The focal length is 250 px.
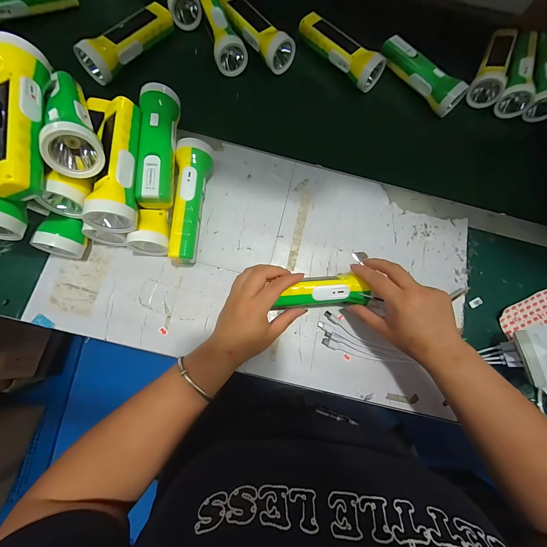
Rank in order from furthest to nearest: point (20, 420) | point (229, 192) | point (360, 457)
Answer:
point (20, 420), point (229, 192), point (360, 457)

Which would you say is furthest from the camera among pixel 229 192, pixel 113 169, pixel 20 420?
pixel 20 420

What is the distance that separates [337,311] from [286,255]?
11.1cm

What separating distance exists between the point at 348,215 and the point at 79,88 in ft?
1.31

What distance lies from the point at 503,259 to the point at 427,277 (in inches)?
5.29

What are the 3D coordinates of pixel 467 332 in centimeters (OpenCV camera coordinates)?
(28.2, 8.6, 36.5)

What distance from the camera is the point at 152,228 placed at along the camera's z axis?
32.1 centimetres

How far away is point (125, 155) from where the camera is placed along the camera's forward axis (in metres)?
0.30

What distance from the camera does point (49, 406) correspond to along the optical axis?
2.952 feet

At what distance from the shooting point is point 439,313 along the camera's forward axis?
270mm

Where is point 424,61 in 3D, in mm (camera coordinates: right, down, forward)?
(263, -368, 437)

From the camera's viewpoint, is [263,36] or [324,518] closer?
[324,518]

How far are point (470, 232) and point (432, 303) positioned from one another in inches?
8.76

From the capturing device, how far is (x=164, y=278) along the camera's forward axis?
0.35m

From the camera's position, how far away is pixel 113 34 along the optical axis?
38.5 cm

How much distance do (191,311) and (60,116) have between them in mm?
258

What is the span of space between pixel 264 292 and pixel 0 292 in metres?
0.35

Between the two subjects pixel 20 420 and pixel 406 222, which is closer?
pixel 406 222

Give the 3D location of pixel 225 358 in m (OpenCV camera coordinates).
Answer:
(-0.055, 0.097, 0.288)

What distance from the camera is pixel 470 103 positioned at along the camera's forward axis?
46.6 cm

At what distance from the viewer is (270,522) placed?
0.16m

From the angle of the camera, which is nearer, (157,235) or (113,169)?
(113,169)

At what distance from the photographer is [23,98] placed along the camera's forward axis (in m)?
0.26
